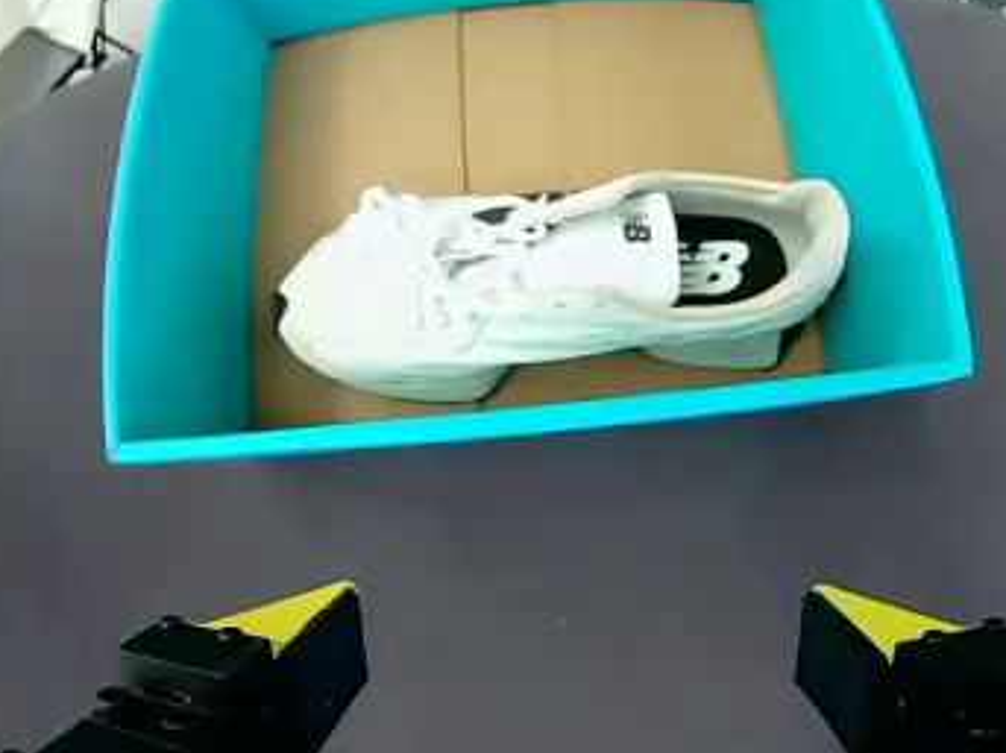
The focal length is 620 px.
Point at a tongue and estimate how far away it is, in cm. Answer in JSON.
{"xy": [617, 250], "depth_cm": 25.8}
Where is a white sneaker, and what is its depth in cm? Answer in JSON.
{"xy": [473, 312], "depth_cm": 26.4}
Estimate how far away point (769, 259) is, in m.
0.315
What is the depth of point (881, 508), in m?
0.356
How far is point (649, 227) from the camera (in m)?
0.259
